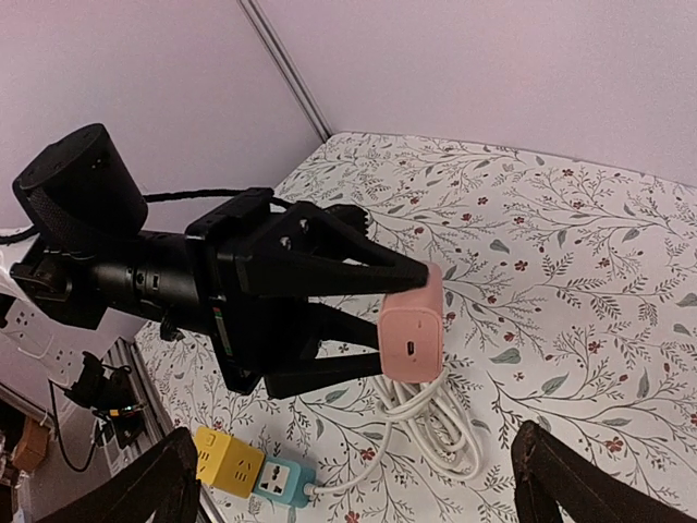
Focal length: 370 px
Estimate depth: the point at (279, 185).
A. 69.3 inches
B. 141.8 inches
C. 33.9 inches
C. 33.9 inches

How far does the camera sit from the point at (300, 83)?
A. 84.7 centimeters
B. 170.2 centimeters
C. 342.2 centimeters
A. 84.7 centimeters

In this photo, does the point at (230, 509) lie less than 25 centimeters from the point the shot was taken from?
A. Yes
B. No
B. No

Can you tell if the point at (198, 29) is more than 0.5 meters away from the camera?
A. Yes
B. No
A. Yes

